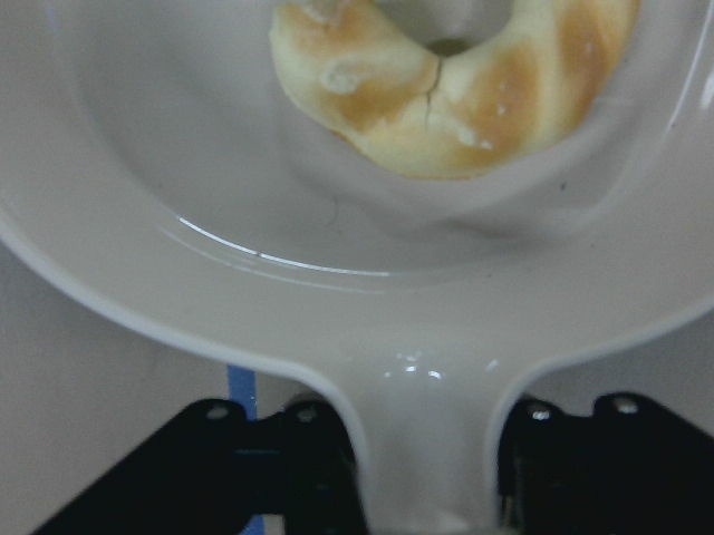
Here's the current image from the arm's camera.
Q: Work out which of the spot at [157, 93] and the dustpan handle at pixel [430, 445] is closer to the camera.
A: the dustpan handle at pixel [430, 445]
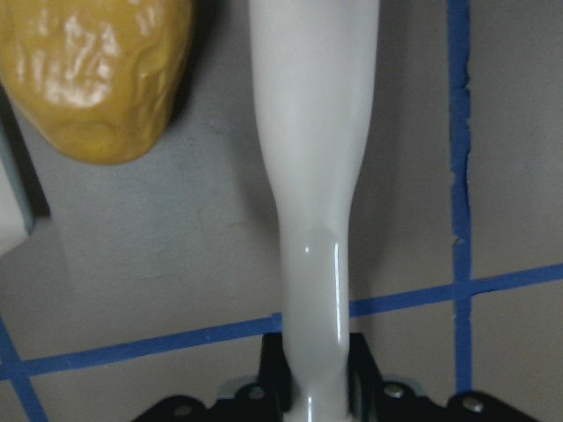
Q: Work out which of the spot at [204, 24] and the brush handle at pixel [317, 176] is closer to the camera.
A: the brush handle at pixel [317, 176]
